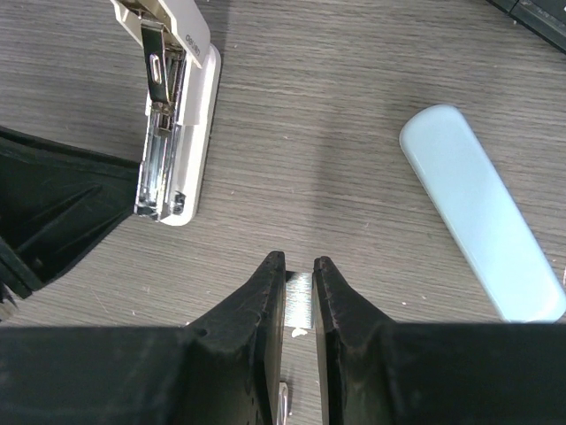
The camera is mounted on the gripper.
Does the surface at (245, 330) appear closer to the camera than the surface at (538, 66) in this picture? Reply YES or NO.
YES.
For the surface at (507, 264) and the surface at (546, 217), which is farther from the camera?
surface at (546, 217)
Give the depth of the surface at (381, 54) relative to the camera. Give it in inches. Round it. Just the number.
7
